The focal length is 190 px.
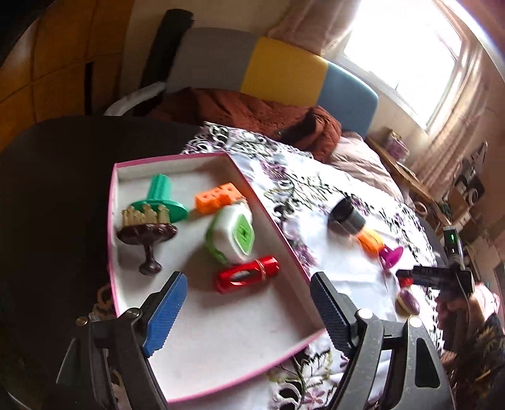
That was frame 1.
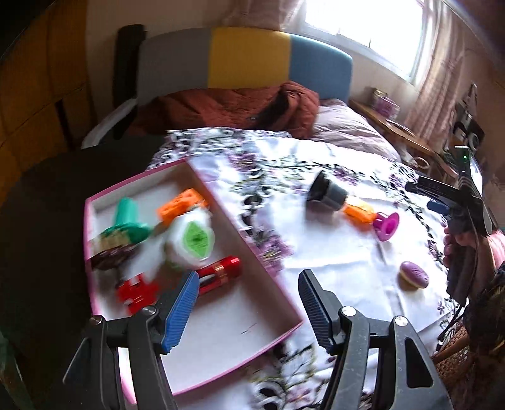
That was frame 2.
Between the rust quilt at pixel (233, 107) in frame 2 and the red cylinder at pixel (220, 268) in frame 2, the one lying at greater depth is the rust quilt.
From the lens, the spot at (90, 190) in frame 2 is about 29 centimeters away.
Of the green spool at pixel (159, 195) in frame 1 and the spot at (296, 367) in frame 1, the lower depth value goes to the spot at (296, 367) in frame 1.
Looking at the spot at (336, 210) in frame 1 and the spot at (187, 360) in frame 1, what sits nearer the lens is the spot at (187, 360) in frame 1.
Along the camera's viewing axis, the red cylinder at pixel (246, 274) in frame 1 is 19 centimeters out.
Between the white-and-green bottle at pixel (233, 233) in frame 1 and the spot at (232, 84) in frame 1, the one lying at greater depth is the spot at (232, 84) in frame 1.
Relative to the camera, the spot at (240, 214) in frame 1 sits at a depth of 20 centimeters.
